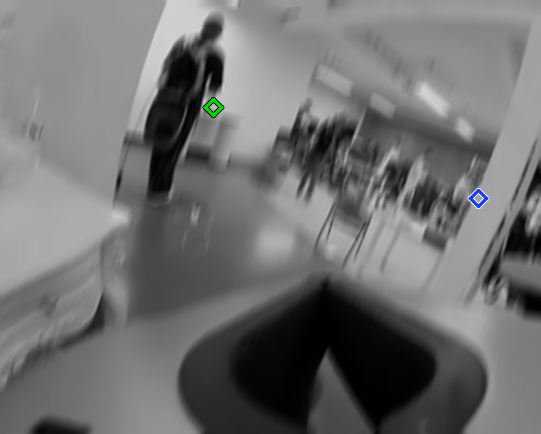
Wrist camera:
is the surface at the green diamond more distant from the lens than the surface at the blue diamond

Yes.

